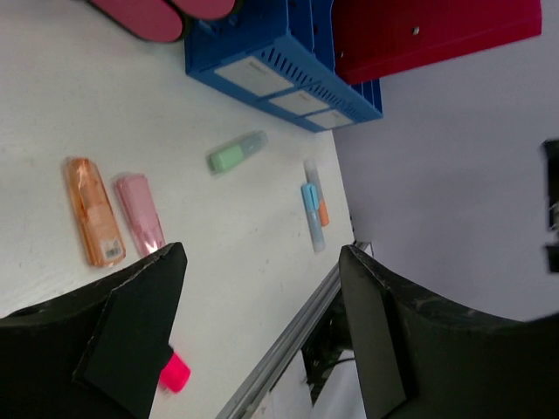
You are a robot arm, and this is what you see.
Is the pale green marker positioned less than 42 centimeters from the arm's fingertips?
yep
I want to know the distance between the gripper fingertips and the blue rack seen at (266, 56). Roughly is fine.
25 centimeters
